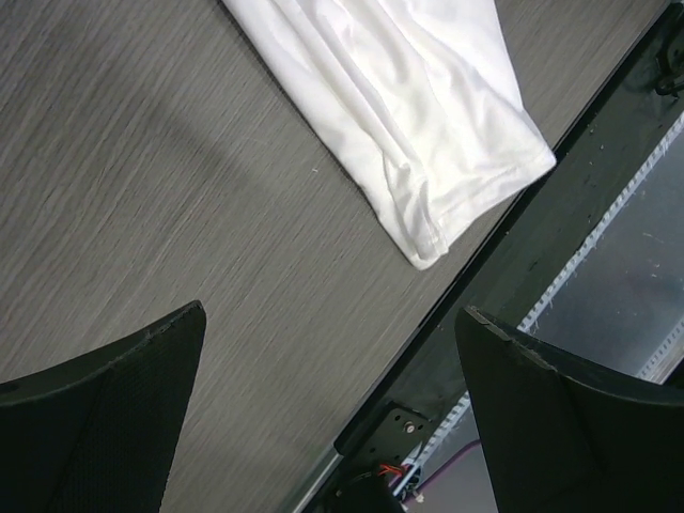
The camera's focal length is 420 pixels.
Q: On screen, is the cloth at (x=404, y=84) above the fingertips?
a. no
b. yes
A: b.
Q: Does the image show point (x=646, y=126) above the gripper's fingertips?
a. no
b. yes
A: b.
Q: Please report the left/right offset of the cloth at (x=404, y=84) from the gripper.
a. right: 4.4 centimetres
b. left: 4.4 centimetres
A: a.
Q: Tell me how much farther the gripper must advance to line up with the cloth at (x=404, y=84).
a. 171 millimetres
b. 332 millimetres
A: a.
